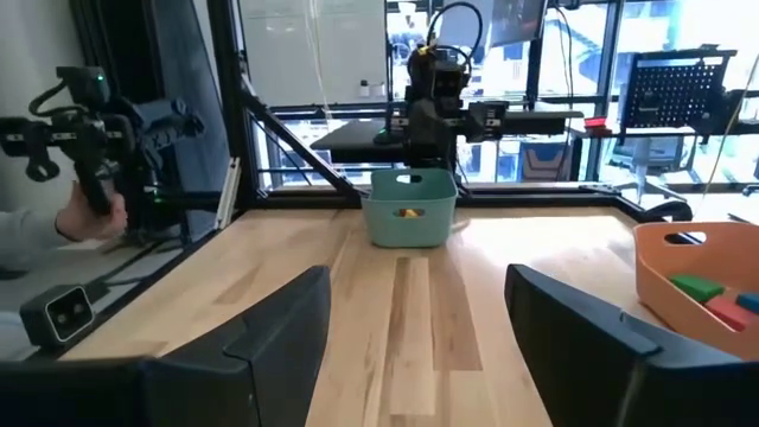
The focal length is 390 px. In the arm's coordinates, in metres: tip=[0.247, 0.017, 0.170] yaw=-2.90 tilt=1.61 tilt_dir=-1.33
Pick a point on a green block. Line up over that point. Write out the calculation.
Green block: at (702, 290)
Going straight down, the gripper lands: below the image
Gap right in the image ~ 0.313 m
Gap up in the image ~ 0.254 m
Image right, in the arm's axes = (cos(yaw), sin(yaw)) = (cos(-2.90), sin(-2.90)) = (-0.971, -0.239)
Image up, in the arm's axes = (-sin(yaw), cos(yaw)) = (0.239, -0.971)
Move = gap right * image right + gap up * image up = 0.313 * (-0.971, -0.239) + 0.254 * (0.239, -0.971) = (-0.243, -0.321) m
Target = tip + move = (0.247, 0.017) + (-0.243, -0.321) = (0.004, -0.304) m
Length of the move = sqrt((-0.243)**2 + (-0.321)**2) = 0.403 m
Already lined up (within 0.02 m)? 0.403 >= 0.02, so no
